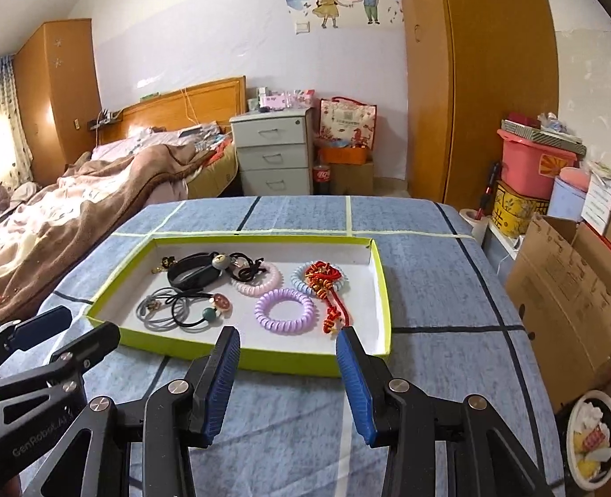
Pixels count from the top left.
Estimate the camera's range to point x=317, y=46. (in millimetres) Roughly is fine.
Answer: 1406mm.
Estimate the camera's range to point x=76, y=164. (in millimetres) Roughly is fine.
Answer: 1553mm.
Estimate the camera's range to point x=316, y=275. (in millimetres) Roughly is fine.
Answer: 263mm.
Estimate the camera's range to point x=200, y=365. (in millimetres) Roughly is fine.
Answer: 85mm.
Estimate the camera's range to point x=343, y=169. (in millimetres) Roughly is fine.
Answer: 1614mm.
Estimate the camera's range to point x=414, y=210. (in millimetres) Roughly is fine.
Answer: 410mm.
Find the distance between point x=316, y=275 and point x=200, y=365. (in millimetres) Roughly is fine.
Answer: 185mm.
